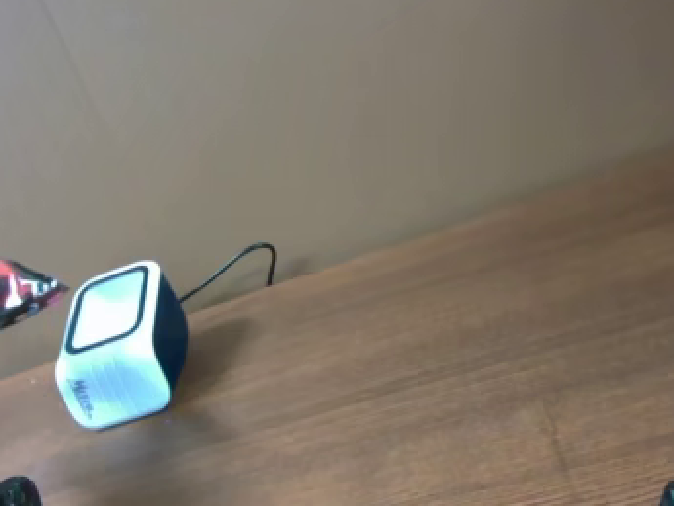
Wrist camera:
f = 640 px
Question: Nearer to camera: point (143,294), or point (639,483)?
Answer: point (639,483)

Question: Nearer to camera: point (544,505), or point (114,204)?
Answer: point (544,505)

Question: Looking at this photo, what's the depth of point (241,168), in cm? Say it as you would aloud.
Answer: sixty-two centimetres

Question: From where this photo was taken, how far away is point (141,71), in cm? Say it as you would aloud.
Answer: fifty-eight centimetres

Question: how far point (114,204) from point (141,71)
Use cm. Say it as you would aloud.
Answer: fourteen centimetres

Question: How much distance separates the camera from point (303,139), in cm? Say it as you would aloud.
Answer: sixty-one centimetres

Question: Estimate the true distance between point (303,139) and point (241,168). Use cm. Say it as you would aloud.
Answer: seven centimetres

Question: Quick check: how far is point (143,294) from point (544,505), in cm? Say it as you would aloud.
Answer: thirty-six centimetres

